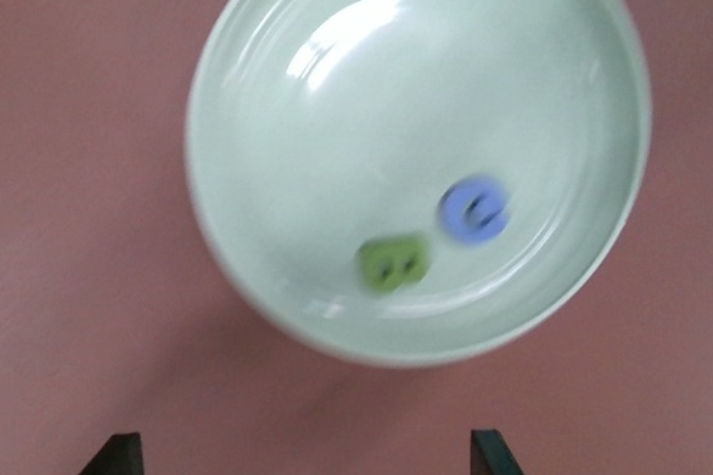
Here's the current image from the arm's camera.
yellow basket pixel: Not in the image.
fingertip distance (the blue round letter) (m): 0.141
